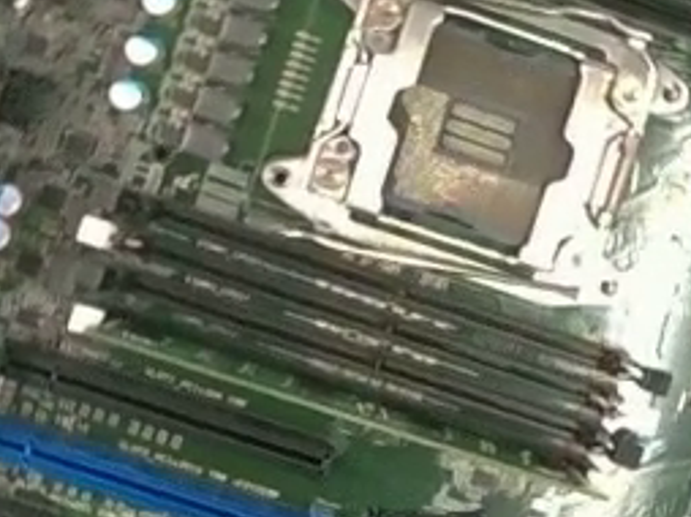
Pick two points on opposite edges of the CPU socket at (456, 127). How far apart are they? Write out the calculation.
Physical size ≈ 8.5 cm
Edge pixels: (330, 93), (632, 176)
Size in the image = √((632 - 330)² + (176 - 93)²) = 313 px
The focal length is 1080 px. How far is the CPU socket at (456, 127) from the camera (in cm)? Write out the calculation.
Depth = focal length × physical size / size in the image = 1080 × 8.5 / 313 = 29.3 cm
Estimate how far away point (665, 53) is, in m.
0.30
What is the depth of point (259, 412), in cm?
28.8
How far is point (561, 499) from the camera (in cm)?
29.2
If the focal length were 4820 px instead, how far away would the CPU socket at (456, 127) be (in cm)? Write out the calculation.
Depth = focal length × physical size / size in the image = 4820 × 8.5 / 313 = 130.9 cm
